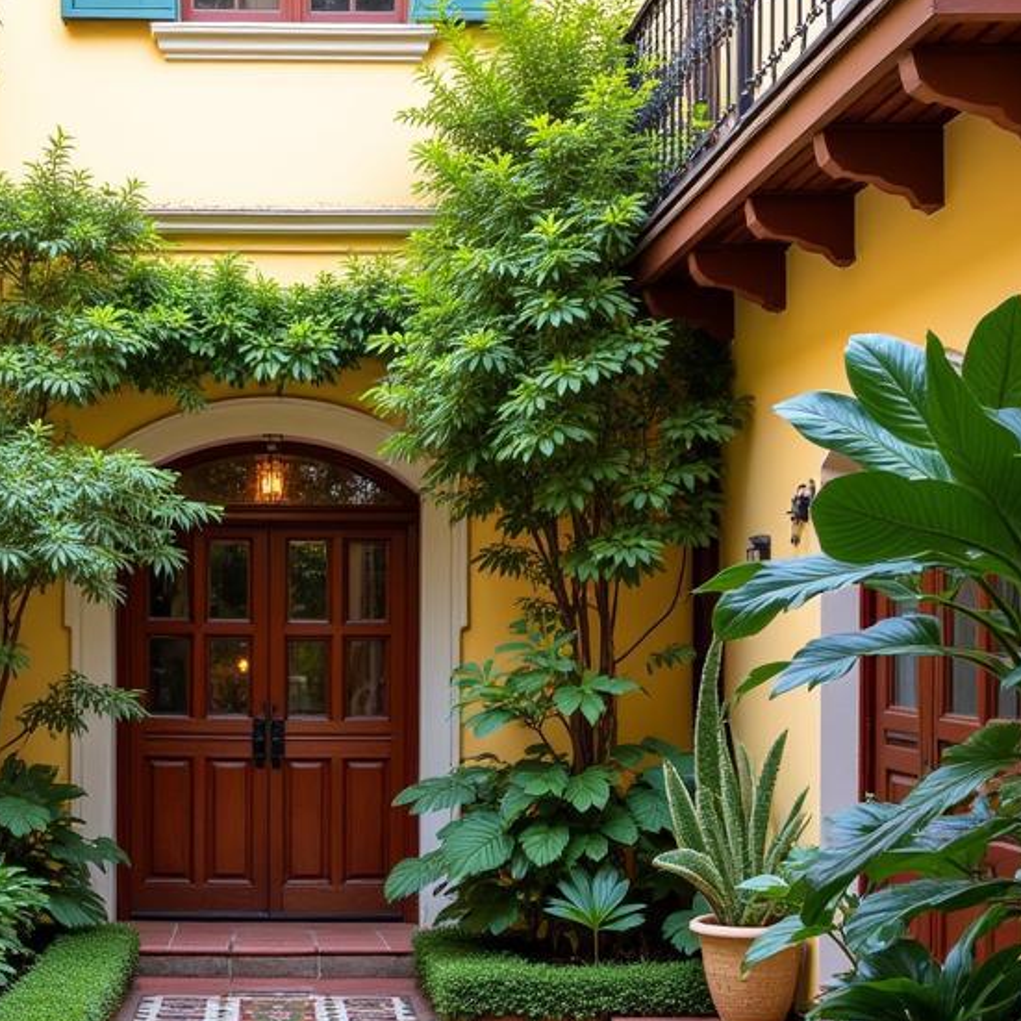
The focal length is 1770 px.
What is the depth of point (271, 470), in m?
9.953
